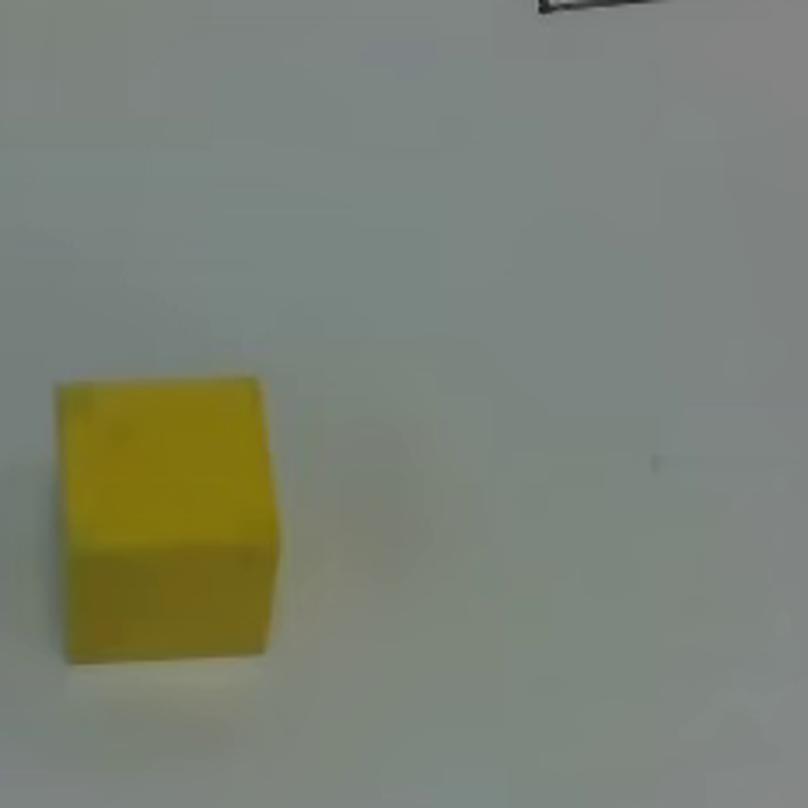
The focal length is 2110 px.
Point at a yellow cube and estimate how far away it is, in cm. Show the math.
Pixel: (169, 515)
Edges: (163, 381), (176, 657)
Apparent size = sqrt((176 - 163)**2 + (657 - 381)**2) = 276 px
Real size ~ 5.3 cm
Depth = focal length * real size / apparent size = 2110 * 5.3 / 276 = 40.5 cm
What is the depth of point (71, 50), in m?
0.52
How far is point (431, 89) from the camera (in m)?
0.52
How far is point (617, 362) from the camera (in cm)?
46.4
